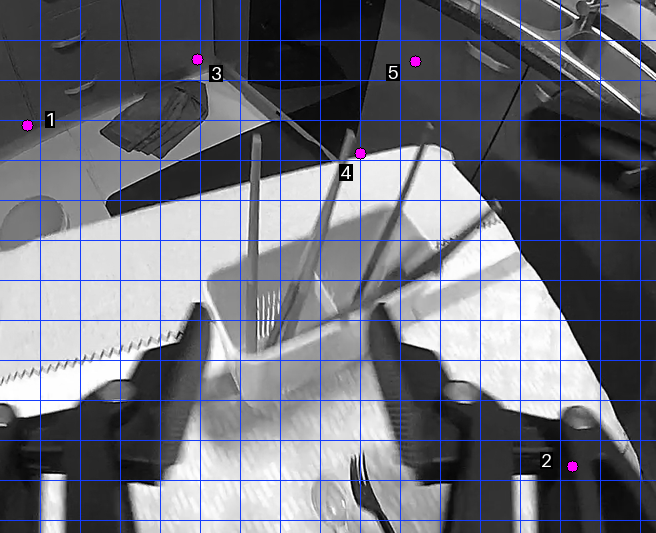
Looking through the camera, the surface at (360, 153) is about 1.28 m away.
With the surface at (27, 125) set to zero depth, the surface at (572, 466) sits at -1.17 m.
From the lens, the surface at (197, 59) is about 1.60 m away.
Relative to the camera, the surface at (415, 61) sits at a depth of 0.91 m.
